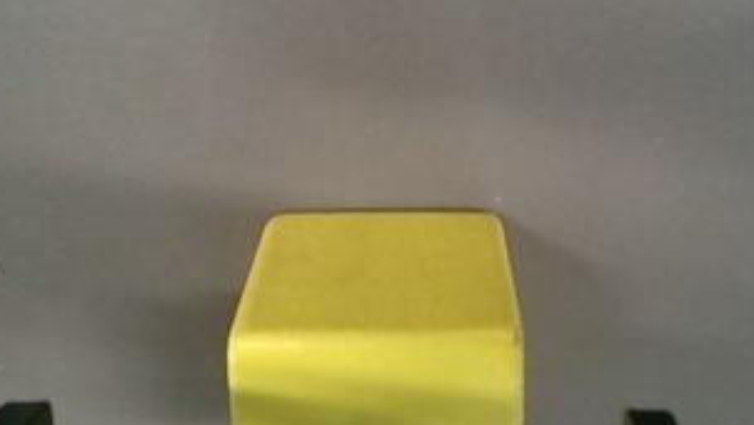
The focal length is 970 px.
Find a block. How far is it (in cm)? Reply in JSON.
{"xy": [378, 388], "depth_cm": 16.2}
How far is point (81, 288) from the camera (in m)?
0.213
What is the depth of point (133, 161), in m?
0.205
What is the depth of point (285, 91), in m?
0.200
